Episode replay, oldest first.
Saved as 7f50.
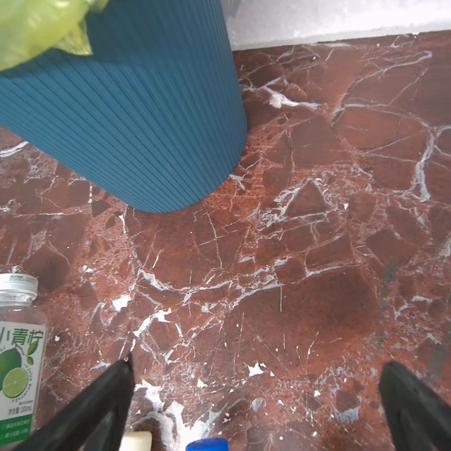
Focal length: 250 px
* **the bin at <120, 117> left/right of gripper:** left
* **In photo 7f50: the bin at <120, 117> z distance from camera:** 178 mm
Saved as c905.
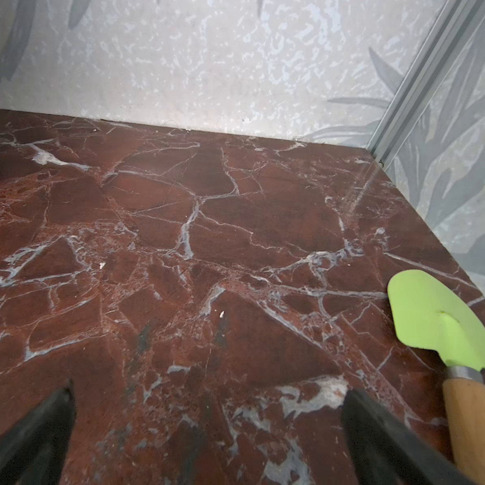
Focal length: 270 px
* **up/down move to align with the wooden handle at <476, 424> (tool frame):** down 67 mm
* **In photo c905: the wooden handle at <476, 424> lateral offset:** right 155 mm
